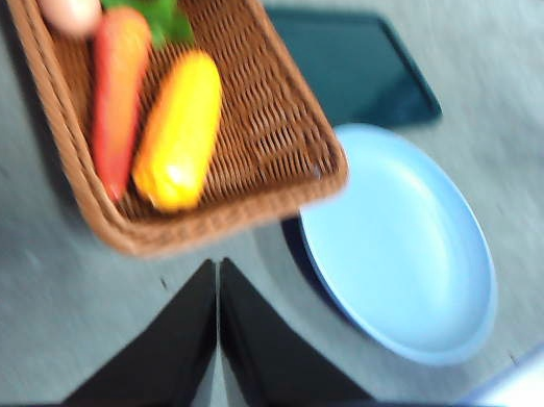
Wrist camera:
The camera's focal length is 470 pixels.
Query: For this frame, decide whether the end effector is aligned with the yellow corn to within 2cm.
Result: No
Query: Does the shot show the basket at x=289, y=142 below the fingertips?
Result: No.
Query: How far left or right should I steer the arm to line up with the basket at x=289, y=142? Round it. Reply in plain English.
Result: Lining my fingers up with the basket takes a sideways move of 5cm to the right.
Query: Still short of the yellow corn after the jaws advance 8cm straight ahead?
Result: Yes
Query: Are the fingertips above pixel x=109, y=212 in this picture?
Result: No.
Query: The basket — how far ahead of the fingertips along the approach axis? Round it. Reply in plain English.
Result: Moving straight along its axis, the tool tip reaches the level of the basket after 24cm.
